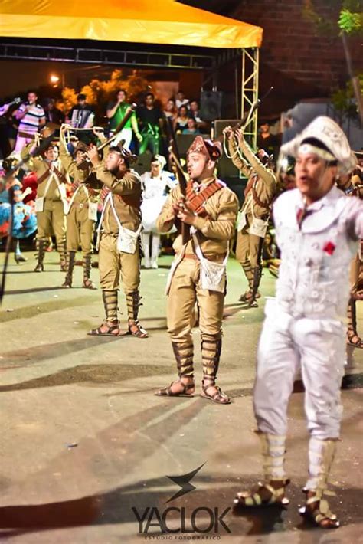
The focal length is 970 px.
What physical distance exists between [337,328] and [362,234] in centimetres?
56

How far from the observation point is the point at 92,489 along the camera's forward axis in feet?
19.9

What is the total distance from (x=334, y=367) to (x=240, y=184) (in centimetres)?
1486

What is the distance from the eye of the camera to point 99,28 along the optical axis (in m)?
19.3

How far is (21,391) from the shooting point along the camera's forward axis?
845 centimetres

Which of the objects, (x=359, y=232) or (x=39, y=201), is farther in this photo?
(x=39, y=201)

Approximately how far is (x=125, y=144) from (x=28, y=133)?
204 cm

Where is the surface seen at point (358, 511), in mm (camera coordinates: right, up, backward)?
(1062, -1440, -5812)

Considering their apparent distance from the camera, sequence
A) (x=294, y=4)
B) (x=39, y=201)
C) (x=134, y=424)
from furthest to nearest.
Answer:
1. (x=294, y=4)
2. (x=39, y=201)
3. (x=134, y=424)

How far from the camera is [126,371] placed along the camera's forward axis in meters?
9.27

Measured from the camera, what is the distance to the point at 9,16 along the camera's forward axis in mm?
19172

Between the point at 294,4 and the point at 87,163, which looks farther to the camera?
the point at 294,4

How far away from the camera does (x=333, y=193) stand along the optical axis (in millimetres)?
5426

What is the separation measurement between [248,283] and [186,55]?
809cm

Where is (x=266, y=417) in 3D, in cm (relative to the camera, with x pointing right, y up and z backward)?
(50, -85, -561)

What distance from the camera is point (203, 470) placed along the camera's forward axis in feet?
21.2

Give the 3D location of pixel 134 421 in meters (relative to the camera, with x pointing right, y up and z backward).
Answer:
(-0.37, -1.18, -7.59)

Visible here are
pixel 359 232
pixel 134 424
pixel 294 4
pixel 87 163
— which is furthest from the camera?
pixel 294 4

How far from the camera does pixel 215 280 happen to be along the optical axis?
8023mm

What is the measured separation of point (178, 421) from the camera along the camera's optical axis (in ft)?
24.9

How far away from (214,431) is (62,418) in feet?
4.00

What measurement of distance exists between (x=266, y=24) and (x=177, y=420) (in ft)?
58.4

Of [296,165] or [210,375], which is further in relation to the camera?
[210,375]
